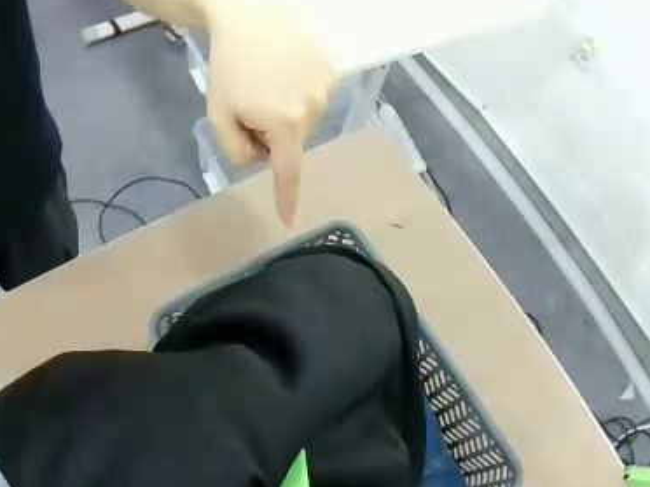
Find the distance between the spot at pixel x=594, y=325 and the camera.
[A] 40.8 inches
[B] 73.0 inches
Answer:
B
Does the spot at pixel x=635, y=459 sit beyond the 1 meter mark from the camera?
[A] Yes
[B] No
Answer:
A
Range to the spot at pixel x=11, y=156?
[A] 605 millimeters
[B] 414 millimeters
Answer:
A
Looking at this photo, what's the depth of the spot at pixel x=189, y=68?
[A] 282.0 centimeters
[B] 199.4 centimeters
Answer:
B
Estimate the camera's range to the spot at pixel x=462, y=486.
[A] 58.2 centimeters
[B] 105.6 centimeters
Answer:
A
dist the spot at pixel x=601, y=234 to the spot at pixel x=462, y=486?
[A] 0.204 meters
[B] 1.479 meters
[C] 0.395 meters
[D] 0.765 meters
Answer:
B
